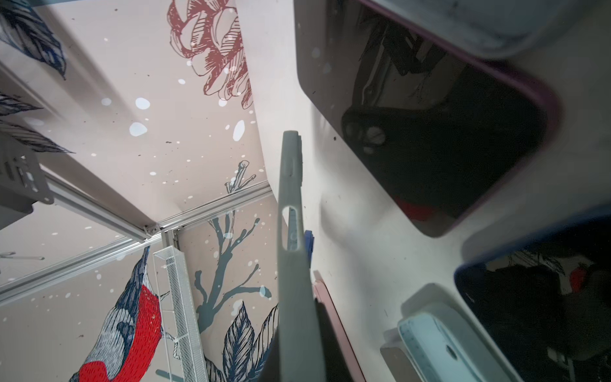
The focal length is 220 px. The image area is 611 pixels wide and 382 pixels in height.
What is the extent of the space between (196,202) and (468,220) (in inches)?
29.53

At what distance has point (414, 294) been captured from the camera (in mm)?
148

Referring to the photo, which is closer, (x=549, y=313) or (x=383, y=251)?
(x=549, y=313)

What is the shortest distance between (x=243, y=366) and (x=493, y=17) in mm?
751

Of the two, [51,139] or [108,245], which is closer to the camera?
[51,139]

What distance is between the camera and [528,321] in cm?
7.3

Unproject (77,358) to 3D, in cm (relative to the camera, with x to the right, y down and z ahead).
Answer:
(-59.6, 40.7, 57.7)

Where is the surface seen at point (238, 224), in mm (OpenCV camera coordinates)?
(-228, 106, 751)

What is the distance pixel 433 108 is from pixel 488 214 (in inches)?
1.62

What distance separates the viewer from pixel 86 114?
1.246 feet

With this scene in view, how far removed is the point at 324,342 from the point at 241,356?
26.48 inches

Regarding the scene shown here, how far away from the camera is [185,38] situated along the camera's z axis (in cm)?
35.0

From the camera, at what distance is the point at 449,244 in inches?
4.10

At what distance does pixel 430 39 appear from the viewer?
72mm

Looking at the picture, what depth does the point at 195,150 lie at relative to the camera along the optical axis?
1.778 feet

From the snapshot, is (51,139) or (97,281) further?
(97,281)

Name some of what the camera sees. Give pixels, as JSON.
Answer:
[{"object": "pale grey-blue phone case", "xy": [293, 266]}, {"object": "blue phone", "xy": [308, 242]}]

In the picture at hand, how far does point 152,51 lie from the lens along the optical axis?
346mm
